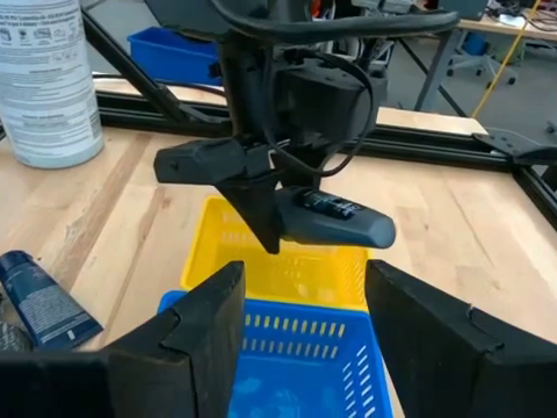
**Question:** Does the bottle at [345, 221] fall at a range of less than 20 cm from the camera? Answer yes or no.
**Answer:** no

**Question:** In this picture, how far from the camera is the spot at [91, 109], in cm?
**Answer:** 44.4

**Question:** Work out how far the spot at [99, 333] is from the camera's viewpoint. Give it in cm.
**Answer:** 29.3

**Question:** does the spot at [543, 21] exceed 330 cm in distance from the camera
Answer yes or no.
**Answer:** no

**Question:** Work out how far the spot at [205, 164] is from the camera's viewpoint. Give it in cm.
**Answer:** 20.5

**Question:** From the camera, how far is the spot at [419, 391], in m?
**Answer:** 0.076

